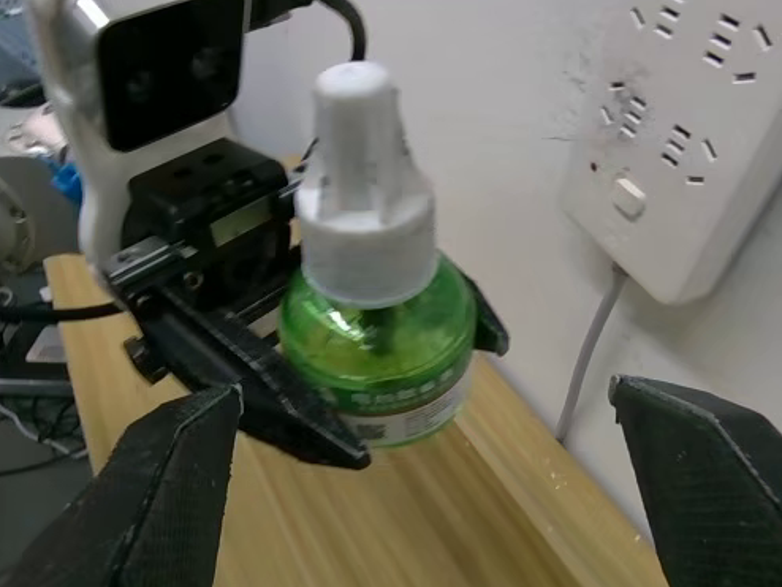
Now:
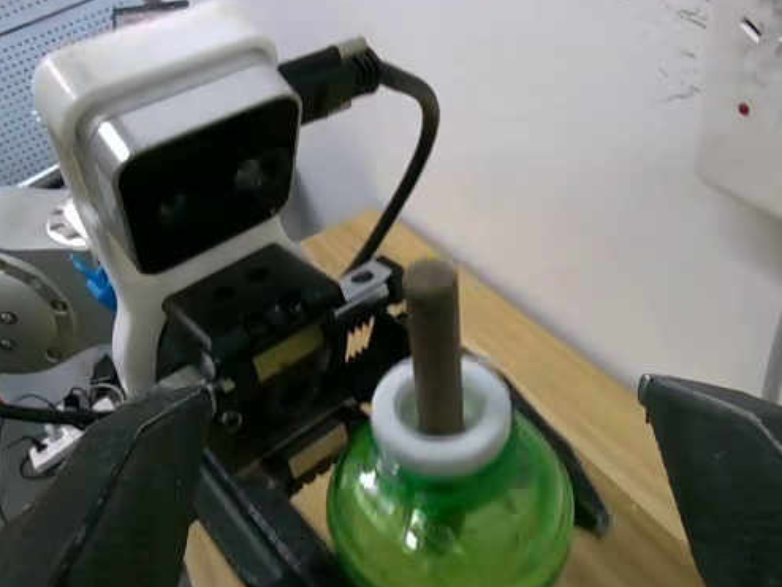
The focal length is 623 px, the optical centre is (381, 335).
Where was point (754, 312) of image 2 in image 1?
[578, 311]
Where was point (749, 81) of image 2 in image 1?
[600, 149]
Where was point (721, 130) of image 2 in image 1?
[578, 176]
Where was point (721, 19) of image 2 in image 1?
[590, 100]
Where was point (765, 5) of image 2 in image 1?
[616, 102]
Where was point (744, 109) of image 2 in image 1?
[594, 167]
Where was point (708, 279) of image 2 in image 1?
[553, 279]
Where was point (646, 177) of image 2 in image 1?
[525, 191]
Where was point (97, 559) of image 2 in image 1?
on the gripper
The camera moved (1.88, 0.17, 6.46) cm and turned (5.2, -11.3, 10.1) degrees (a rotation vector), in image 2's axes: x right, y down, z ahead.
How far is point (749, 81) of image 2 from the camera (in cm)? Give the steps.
In image 1: (600, 149)
Lens distortion: small
With the camera's turn undone = (600, 149) rotated by (-5.2, 11.3, -10.1) degrees = (707, 147)
Disparity in y = 147 − 81 = 66 px
Pixels from centre = 147 − 335 = -188 px
Depth = (focal length × move down − pixels from centre × move ahead) ÷ disparity = (623 × 0.17 − (-188) × 6.46) ÷ 66 = (105.91 − (-1214.48)) ÷ 66 = 1320.39 ÷ 66 = 20.0 cm
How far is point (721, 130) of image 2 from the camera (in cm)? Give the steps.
In image 1: (578, 176)
Lens distortion: small
With the camera's turn undone = (578, 176) rotated by (-5.2, 11.3, -10.1) degrees = (688, 180)
Disparity in y = 180 − 130 = 50 px
Pixels from centre = 180 − 335 = -155 px
Depth = (focal length × move down − pixels from centre × move ahead) ÷ disparity = (623 × 0.17 − (-155) × 6.46) ÷ 50 = (105.91 − (-1001.3)) ÷ 50 = 1107.21 ÷ 50 = 22.1 cm
